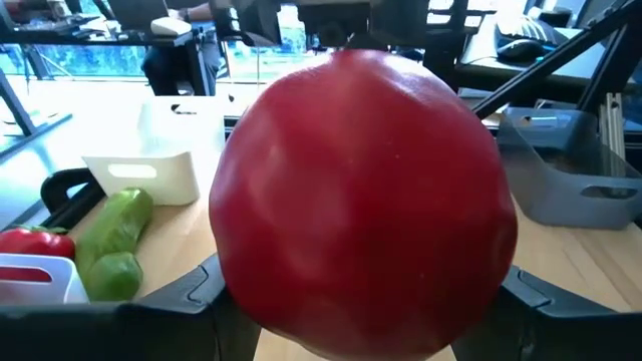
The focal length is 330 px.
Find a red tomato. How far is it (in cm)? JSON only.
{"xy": [364, 221], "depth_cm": 5.5}
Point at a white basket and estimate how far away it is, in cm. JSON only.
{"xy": [36, 295], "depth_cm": 28.6}
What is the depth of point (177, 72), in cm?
215.7
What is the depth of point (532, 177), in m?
0.415
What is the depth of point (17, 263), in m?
0.265
